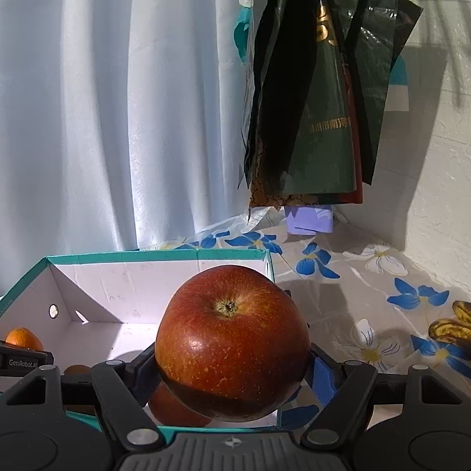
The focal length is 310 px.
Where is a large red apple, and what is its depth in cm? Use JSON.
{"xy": [232, 338], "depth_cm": 9.9}
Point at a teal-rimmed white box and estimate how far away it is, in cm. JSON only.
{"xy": [109, 299], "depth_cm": 37.4}
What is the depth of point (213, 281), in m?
0.118
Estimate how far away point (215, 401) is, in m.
0.100
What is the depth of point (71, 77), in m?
0.363
